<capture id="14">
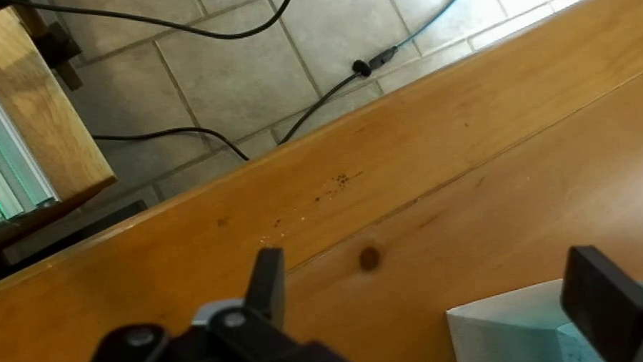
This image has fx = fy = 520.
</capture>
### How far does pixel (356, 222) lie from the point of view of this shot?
Roughly 405 millimeters

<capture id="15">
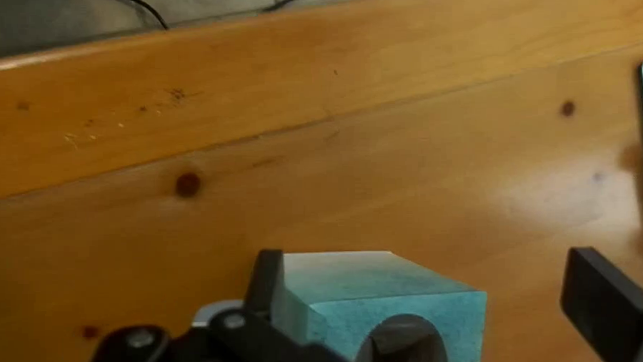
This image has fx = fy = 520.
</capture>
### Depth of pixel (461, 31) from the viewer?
Roughly 448 millimeters

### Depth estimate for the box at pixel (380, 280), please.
Roughly 337 millimeters

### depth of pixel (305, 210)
Roughly 417 millimeters

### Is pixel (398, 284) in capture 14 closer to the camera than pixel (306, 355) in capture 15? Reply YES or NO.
NO

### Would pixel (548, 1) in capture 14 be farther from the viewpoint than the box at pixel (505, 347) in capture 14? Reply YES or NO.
YES

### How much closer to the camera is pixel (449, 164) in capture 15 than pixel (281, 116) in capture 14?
897 millimeters

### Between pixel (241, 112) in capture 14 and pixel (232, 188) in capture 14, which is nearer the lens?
Pixel (232, 188) in capture 14

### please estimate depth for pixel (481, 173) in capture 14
Roughly 439 millimeters

